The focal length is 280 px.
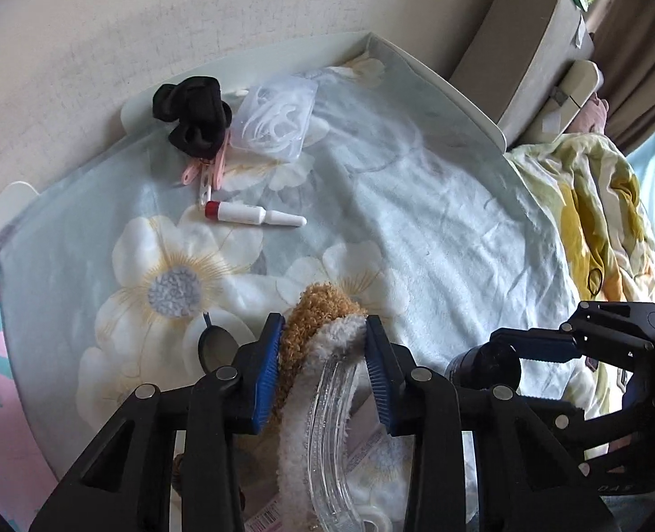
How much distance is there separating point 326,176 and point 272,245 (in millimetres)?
74

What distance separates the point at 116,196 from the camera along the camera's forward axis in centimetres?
17.3

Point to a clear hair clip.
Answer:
[331, 449]

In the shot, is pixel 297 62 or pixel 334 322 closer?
pixel 334 322

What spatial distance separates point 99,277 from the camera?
154mm

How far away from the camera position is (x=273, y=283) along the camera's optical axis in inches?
7.03

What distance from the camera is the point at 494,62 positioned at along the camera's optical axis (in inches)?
10.53

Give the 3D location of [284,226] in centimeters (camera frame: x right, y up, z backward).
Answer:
(-3.0, 2.8, -19.2)

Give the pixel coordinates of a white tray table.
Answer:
[437,73]

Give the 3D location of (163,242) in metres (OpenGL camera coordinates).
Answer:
(-0.116, 0.016, -0.172)

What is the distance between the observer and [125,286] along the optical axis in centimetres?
15.6

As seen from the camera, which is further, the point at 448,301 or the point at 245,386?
the point at 448,301

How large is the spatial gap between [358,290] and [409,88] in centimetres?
21.2

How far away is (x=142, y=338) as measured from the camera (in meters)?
0.15

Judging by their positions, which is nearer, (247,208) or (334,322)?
(334,322)

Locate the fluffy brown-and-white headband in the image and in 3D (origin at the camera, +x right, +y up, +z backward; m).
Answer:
[311, 329], at (-0.007, -0.028, -0.120)

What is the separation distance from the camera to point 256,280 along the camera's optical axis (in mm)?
177

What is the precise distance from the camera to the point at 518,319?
7.71 inches

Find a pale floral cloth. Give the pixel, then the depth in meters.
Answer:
[437,229], 0.215 meters

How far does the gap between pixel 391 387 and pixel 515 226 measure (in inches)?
8.75

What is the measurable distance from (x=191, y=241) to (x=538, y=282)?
29.6 centimetres
